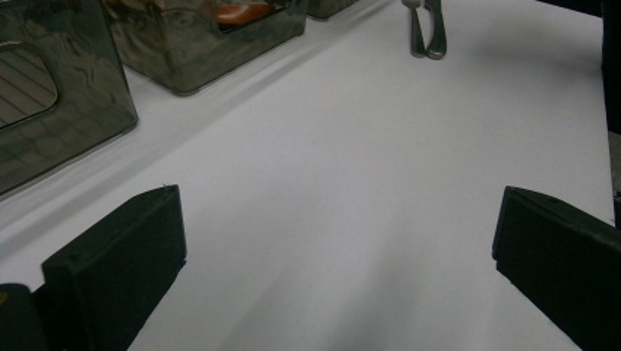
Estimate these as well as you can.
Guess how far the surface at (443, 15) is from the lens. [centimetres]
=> 37.0 cm.
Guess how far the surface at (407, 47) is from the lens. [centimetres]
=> 30.5 cm.
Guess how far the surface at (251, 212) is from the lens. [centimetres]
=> 16.0 cm.
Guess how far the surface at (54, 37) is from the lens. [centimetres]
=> 13.4 cm.
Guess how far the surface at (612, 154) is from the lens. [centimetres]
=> 23.1 cm.
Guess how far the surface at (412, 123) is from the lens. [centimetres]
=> 22.5 cm.
